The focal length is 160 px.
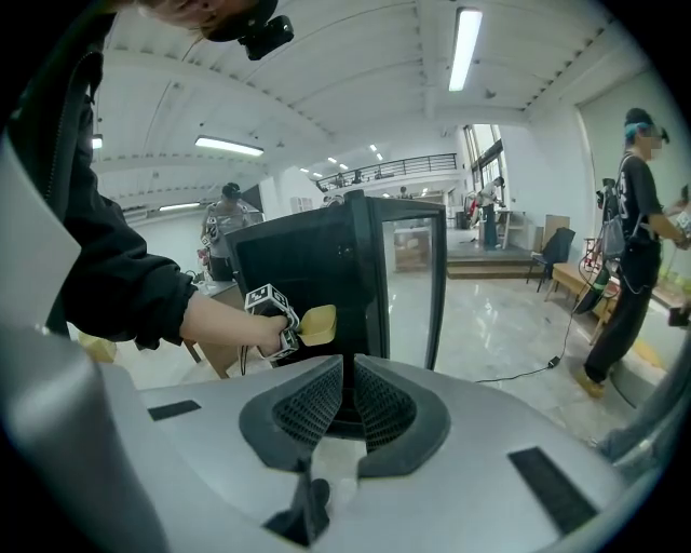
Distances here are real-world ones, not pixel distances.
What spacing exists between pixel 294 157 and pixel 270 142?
2.715ft

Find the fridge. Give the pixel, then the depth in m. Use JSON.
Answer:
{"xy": [323, 259], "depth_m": 0.412}

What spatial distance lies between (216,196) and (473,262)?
6.245 metres

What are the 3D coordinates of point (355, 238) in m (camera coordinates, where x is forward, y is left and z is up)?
(0.281, -0.014, 0.067)

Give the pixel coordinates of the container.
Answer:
[319,319]

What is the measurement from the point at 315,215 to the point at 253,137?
3191mm

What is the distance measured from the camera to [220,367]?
92.4 centimetres

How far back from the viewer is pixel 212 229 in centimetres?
125.8

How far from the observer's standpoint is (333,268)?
415 mm

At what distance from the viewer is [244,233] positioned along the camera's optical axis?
35.6cm

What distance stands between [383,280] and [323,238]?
0.186 metres

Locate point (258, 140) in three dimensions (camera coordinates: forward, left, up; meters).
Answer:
(2.170, 1.563, 2.379)

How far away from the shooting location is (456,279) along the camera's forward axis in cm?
229.9

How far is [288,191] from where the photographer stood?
144.89 inches

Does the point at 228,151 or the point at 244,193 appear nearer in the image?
the point at 228,151

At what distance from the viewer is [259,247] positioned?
406mm

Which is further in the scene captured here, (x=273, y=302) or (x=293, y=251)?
(x=293, y=251)

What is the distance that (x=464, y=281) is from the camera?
2151 mm
